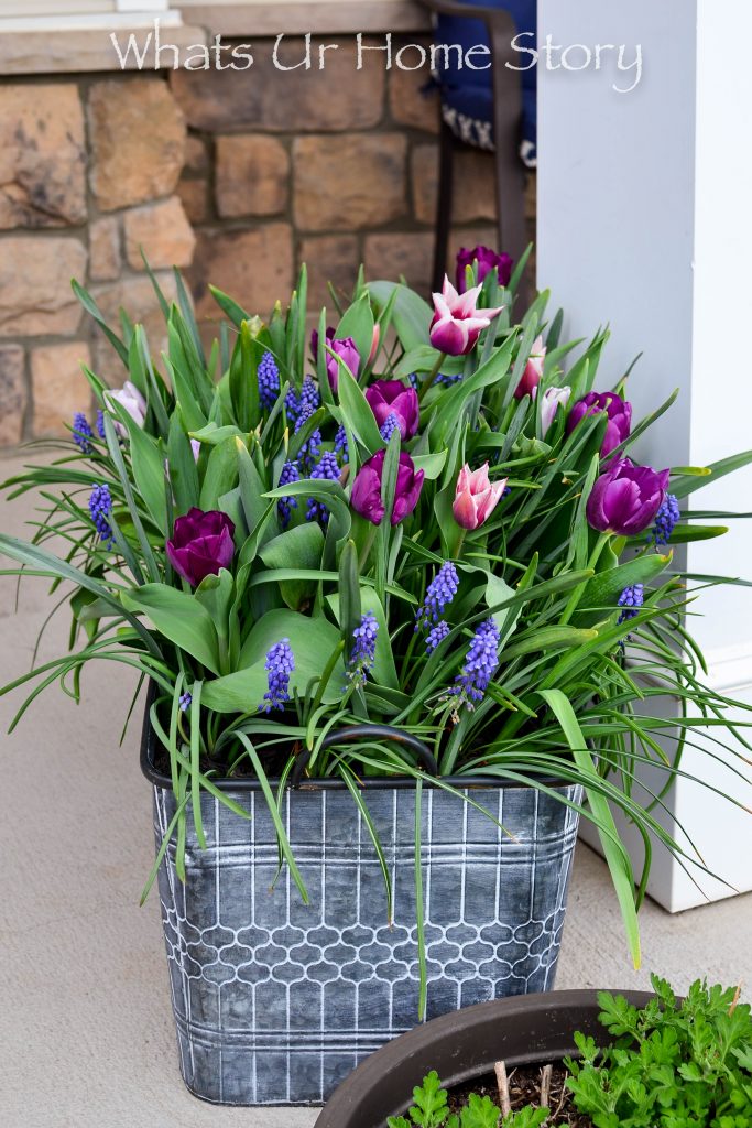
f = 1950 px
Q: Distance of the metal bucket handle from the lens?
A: 1.29 metres.
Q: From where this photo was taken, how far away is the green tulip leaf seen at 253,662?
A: 1.34 metres.
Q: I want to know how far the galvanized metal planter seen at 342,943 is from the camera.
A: 1.35 metres.
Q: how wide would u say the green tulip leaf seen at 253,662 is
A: 0.07 metres.
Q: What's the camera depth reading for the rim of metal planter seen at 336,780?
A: 1.30 metres.
